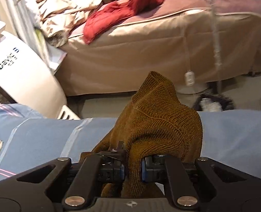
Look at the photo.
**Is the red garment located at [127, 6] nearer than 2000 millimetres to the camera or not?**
Yes

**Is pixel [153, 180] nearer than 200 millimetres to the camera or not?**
Yes

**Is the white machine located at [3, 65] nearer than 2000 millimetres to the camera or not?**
Yes

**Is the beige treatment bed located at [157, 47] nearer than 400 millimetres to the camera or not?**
No

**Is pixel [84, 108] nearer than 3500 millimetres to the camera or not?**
Yes

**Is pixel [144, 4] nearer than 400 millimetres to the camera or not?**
No

